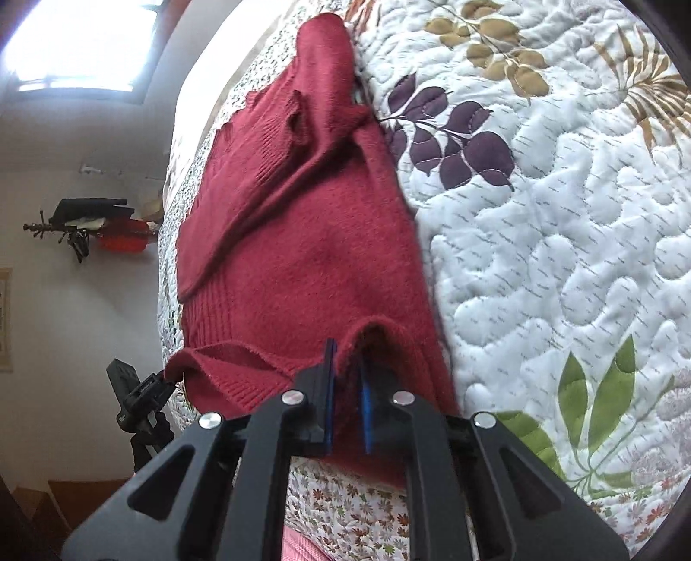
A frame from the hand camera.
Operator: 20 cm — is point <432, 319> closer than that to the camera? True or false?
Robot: True.
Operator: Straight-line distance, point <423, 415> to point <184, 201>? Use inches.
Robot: Roughly 27.2 in in a straight line.
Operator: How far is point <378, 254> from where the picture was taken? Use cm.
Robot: About 13.2 cm.
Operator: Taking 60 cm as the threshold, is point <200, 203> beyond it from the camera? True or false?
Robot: False.
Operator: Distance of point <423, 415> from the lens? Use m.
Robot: About 0.069 m from the camera.
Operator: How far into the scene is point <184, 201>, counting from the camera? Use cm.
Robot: I'd say 55.2 cm.
